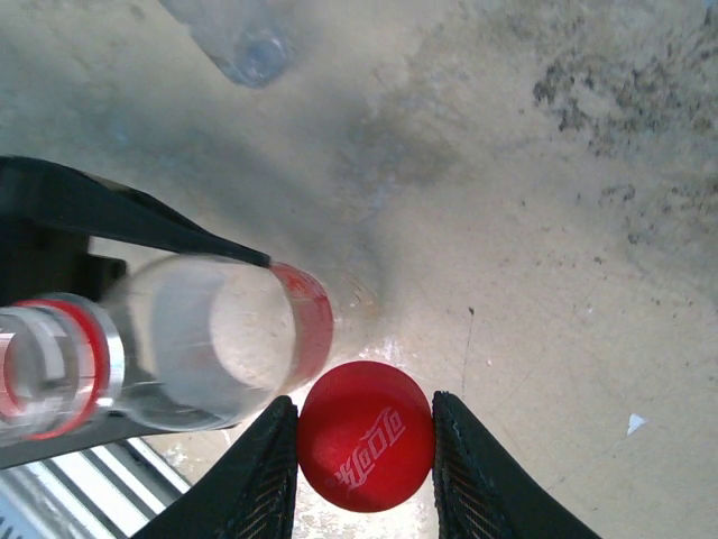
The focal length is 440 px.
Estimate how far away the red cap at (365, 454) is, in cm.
9.0
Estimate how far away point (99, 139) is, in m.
0.364
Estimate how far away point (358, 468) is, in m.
0.089
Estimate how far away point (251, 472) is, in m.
0.062
